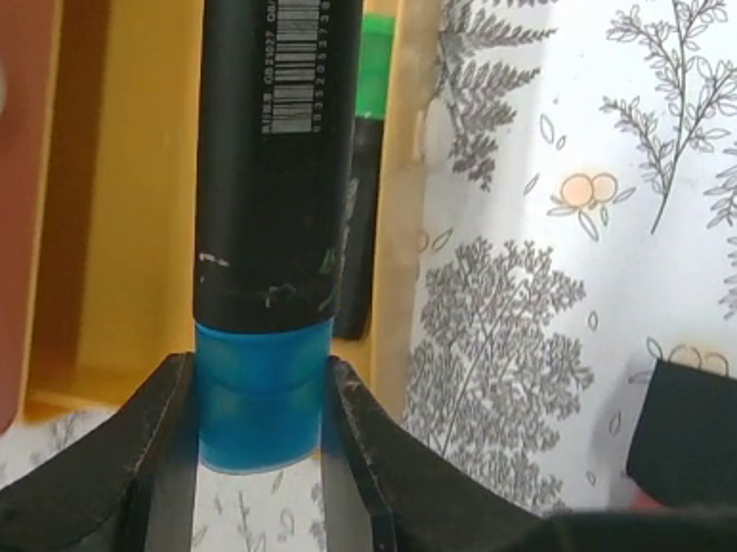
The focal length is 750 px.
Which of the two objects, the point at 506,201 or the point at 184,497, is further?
the point at 506,201

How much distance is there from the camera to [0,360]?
0.642 feet

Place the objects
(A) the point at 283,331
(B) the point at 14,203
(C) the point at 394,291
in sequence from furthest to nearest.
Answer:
(C) the point at 394,291 → (B) the point at 14,203 → (A) the point at 283,331

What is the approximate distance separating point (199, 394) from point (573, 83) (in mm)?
169

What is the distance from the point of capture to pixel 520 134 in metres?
0.250

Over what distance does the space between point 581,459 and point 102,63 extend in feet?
0.724

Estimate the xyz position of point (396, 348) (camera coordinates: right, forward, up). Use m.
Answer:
(0.008, 0.239, -0.023)

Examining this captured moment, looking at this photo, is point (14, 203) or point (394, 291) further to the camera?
point (394, 291)

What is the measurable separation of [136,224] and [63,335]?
5.3 cm

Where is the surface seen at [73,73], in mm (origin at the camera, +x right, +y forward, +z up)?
(-113, 277, 78)

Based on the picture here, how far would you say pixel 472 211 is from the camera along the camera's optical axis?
254mm

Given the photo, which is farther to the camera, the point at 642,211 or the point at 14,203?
the point at 642,211

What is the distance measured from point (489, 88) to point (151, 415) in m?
0.181

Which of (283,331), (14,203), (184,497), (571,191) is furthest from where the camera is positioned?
(571,191)

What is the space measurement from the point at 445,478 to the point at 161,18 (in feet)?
0.770

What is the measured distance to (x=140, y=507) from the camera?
7.4 cm

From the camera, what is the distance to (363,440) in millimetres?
100

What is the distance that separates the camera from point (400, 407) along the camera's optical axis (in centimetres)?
25.4

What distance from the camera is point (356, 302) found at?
248mm

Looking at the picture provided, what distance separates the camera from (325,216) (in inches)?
4.91

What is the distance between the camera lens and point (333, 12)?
0.114 m

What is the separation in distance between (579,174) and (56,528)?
0.696ft

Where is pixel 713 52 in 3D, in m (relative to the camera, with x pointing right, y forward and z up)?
(0.101, 0.237, 0.066)
